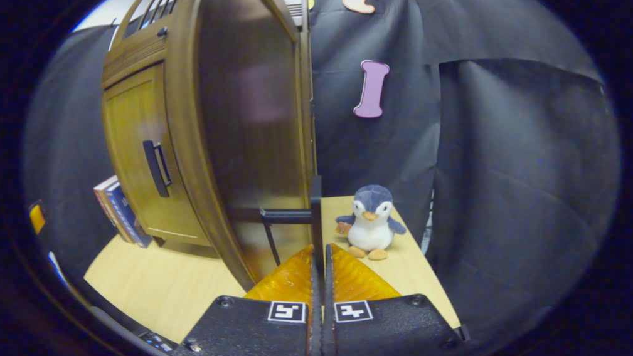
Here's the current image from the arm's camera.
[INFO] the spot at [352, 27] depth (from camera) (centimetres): 67.4
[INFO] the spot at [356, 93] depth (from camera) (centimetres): 79.6
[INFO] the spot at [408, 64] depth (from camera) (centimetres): 71.5
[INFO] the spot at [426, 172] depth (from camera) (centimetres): 88.3
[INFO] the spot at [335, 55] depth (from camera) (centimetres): 73.5
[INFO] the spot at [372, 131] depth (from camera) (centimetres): 86.4
